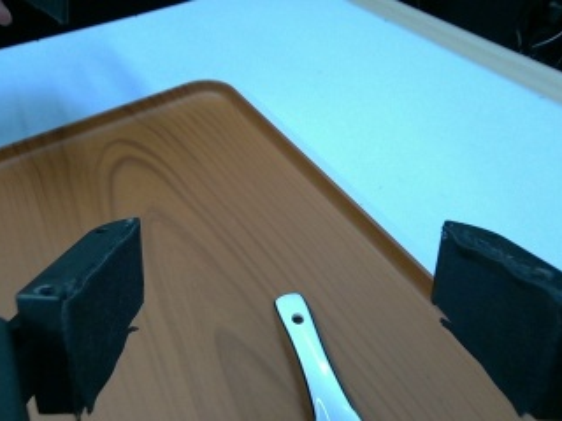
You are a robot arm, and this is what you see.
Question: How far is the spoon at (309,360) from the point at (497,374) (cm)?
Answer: 12.8 cm

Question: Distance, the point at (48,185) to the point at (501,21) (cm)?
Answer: 145.3 cm

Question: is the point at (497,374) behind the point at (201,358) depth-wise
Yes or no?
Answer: No

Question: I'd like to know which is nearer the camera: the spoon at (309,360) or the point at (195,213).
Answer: The spoon at (309,360)

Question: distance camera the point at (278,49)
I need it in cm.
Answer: 42.8 cm

